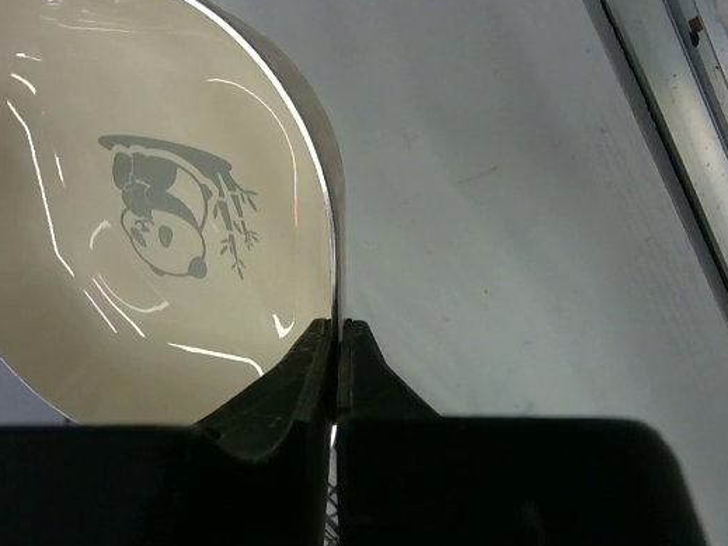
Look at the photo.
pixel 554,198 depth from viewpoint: 0.277 m.
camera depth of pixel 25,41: 0.146 m.
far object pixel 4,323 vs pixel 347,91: Pixel 347,91.
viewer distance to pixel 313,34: 0.308 m.
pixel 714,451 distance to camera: 0.302 m.
